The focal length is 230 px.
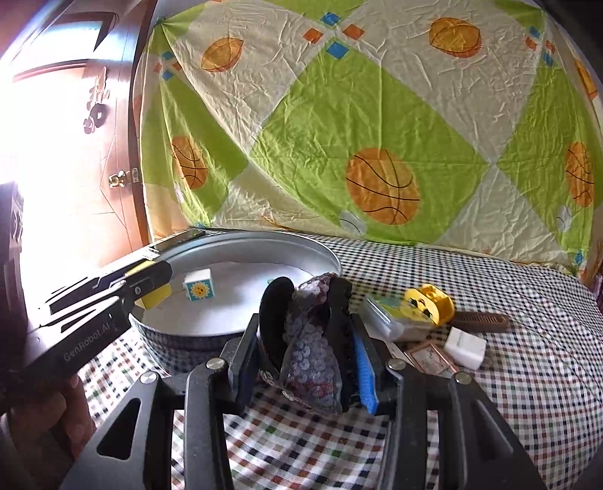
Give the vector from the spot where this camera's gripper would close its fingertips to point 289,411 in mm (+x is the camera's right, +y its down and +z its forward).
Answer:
(-14, 90, 34)

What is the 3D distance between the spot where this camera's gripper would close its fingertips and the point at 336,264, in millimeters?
161

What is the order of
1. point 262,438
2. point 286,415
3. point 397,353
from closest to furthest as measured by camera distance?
point 262,438 < point 286,415 < point 397,353

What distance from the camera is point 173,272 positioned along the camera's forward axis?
33.6 centimetres

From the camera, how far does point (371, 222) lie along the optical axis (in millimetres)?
488

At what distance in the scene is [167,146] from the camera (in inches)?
22.14

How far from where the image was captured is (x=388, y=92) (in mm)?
346

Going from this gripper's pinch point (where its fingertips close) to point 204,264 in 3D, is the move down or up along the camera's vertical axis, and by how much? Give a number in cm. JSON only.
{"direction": "up", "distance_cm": 2.8}

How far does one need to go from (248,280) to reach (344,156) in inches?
12.03

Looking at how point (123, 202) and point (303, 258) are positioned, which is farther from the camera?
point (123, 202)

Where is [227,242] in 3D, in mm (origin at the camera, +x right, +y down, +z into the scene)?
(-134, -30, 388)

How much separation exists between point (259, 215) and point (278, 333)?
0.516 meters

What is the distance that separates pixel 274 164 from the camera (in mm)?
499

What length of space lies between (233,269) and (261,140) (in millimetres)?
306

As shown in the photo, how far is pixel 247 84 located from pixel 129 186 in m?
0.574

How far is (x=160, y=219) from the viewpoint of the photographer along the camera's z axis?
68.1cm

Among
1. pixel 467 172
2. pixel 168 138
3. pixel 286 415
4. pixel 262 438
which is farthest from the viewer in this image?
pixel 168 138

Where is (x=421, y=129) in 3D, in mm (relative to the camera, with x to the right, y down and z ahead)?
(229, -254, 357)

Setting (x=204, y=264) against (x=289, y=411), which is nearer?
(x=289, y=411)

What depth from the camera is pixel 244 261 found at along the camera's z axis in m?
0.409

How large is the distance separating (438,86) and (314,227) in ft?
1.436

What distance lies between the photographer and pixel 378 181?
0.433 meters

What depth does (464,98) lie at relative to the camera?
291 millimetres

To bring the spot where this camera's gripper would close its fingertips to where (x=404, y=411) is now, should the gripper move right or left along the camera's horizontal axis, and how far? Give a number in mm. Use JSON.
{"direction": "right", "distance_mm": 27}

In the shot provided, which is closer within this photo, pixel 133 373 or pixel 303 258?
pixel 133 373

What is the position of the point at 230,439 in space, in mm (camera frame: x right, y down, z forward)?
(-58, 141, 134)

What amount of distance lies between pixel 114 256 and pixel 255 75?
103.9 centimetres
